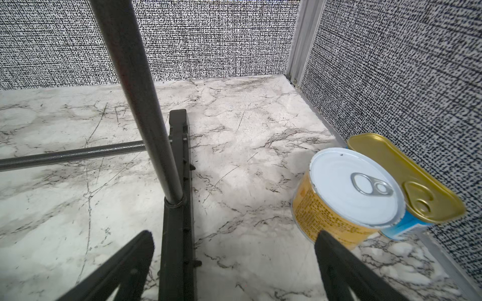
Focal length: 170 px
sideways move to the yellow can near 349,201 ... 0.09 m to the right.
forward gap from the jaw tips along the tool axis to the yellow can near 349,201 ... 0.04 m.
